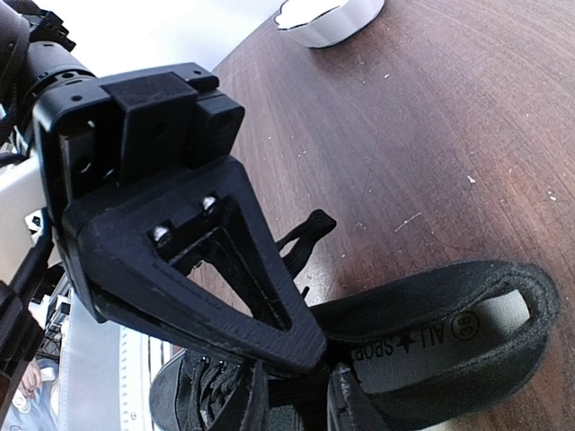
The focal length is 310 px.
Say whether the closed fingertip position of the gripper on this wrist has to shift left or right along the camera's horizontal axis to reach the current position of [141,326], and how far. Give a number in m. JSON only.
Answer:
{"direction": "left", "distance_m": 0.053}

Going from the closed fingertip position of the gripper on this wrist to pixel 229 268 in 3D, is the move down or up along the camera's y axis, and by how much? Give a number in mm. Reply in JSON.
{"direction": "up", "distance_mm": 33}

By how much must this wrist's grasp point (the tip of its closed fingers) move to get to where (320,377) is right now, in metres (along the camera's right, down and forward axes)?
(0.010, 0.011, 0.017)

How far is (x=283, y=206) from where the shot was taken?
240 mm

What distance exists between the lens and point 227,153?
0.112 meters

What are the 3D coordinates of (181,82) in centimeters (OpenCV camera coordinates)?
(-3.5, -4.1, 8.5)

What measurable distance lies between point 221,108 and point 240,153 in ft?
0.749

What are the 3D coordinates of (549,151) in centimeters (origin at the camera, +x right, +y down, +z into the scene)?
(13.9, -3.4, 12.1)

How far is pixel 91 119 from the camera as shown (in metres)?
0.065

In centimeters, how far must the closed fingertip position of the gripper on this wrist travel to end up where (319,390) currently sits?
2.3

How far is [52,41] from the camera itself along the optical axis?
0.123m

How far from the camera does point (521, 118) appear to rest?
0.452 feet

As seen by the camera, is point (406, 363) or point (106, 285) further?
point (406, 363)

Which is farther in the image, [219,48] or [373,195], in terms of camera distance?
[219,48]

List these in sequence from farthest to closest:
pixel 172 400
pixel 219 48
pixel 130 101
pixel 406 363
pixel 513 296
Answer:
pixel 219 48 → pixel 172 400 → pixel 406 363 → pixel 513 296 → pixel 130 101

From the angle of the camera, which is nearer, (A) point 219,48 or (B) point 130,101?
(B) point 130,101

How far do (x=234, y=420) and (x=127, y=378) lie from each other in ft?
1.087

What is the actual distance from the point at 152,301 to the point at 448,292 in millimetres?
93

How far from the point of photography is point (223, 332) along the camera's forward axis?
0.080 meters

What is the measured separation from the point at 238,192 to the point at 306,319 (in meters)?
0.050

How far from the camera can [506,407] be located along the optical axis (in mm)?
92

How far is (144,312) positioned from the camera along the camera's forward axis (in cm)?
8.8

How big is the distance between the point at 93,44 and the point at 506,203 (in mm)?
729

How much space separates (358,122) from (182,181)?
0.167m

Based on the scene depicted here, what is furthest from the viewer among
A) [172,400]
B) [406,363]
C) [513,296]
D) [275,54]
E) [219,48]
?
[219,48]

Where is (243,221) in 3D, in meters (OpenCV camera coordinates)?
(-0.017, 0.003, 0.104)

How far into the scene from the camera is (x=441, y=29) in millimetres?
204
